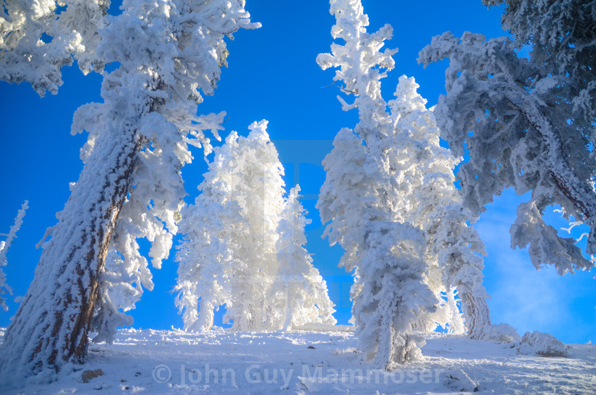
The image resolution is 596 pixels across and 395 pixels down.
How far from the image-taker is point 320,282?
22812mm

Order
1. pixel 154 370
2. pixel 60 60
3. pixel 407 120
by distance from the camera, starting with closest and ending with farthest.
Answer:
1. pixel 154 370
2. pixel 60 60
3. pixel 407 120

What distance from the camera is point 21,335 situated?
5.39 m

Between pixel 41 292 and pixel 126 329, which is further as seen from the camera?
pixel 126 329

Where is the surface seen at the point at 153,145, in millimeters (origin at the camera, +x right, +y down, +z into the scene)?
(-4280, -1553, 8586)

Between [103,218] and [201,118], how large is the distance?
393 cm

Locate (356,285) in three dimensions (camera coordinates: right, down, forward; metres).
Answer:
(1.90, 2.85, 9.38)

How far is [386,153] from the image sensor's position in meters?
10.4

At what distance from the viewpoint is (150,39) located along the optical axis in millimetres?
8258

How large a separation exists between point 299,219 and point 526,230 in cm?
1451

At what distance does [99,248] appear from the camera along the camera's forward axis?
659cm

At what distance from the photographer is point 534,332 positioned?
965 cm

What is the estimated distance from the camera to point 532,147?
7.35 m

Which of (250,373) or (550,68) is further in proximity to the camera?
(550,68)

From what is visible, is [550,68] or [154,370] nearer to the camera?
[154,370]

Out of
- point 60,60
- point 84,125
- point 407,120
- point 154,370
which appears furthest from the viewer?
point 407,120

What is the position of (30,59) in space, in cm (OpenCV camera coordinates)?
(-1059, -546, 1146)

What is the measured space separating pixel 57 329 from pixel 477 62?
39.0 feet

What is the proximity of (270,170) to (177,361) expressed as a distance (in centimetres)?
1796

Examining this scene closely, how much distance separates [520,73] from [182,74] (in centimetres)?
998

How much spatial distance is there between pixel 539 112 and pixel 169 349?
11.1m

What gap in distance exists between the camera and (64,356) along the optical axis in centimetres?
548

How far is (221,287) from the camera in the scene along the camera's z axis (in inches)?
768
